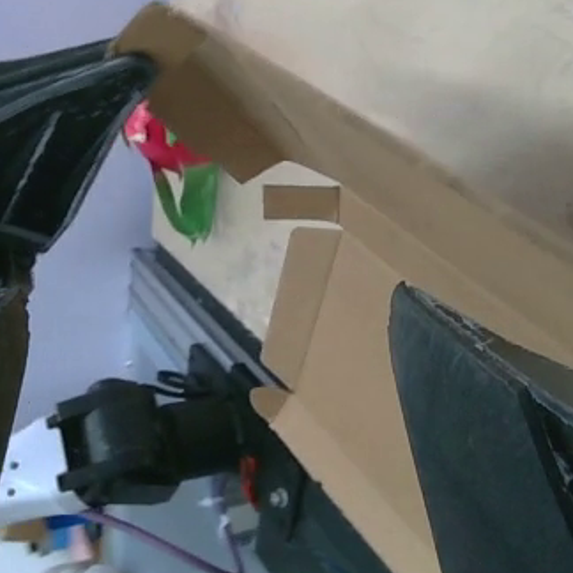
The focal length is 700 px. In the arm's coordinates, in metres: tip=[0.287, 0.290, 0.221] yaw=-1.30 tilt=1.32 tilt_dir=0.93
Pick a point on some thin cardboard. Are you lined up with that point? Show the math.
Thin cardboard: pixel (275, 115)
Spot straight below the gripper: right of the picture
Gap right in the picture ≈ -0.083 m
Gap up in the picture ≈ 0.052 m
Picture right, in the arm's axes = (cos(yaw), sin(yaw)) = (cos(-1.30), sin(-1.30)) = (0.267, -0.964)
Picture up, in the arm's axes = (-sin(yaw), cos(yaw)) = (0.964, 0.267)
Move = gap right × picture right + gap up × picture up = -0.083 × (0.267, -0.964) + 0.052 × (0.964, 0.267) = (0.028, 0.094) m
Goal = tip + move = (0.287, 0.290) + (0.028, 0.094) = (0.315, 0.384) m
Length of the move = √(0.028² + 0.094²) = 0.098 m
Lined up (within 0.02 m)? 0.098 ≥ 0.02, so no
